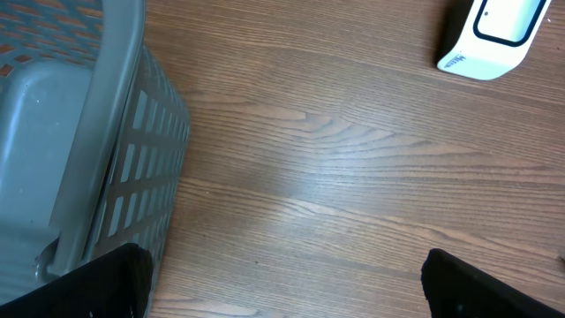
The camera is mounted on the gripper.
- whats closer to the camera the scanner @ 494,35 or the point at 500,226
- It looks like the scanner @ 494,35 is nearer.
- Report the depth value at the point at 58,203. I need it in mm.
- Depth: 113 mm.
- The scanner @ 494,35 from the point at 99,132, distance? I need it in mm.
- Estimated: 437 mm.
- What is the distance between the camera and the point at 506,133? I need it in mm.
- 420 mm from the camera.
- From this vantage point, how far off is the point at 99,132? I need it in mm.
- Approximately 116 mm.
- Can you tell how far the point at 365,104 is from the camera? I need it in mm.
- Around 412 mm.
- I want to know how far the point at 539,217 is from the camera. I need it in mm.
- It's 420 mm away.
